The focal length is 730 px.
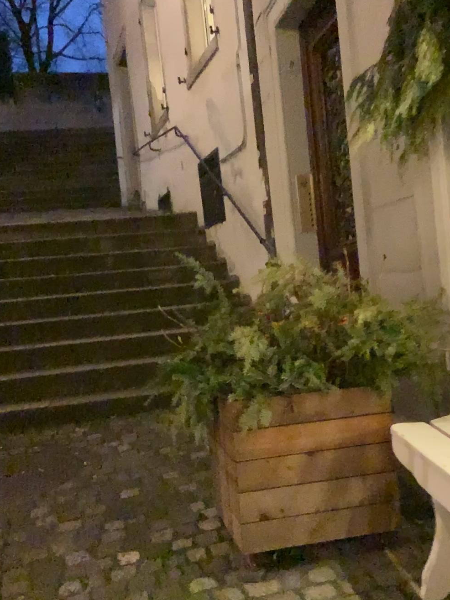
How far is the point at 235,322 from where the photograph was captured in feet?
8.14

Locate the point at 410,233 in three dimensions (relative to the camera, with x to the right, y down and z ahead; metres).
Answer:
(0.68, -0.24, 2.66)

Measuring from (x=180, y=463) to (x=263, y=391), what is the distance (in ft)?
4.47

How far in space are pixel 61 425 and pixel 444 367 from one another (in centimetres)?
271

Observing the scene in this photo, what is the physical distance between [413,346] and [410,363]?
0.19ft

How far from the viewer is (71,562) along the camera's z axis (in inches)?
101

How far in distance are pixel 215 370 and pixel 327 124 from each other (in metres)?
1.87

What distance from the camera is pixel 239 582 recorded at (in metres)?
2.26

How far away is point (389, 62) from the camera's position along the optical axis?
82.5 inches

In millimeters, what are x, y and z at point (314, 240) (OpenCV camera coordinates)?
(498, -330, 4049)

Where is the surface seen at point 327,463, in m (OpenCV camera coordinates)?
(0.32, 0.51, 2.29)

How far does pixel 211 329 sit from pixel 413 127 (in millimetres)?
911

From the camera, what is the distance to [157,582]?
7.66 feet

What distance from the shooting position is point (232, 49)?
4960 mm

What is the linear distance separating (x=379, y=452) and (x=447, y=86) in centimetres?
114

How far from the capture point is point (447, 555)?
2.08 m

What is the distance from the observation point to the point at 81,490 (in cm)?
327

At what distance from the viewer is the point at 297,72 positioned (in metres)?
4.13
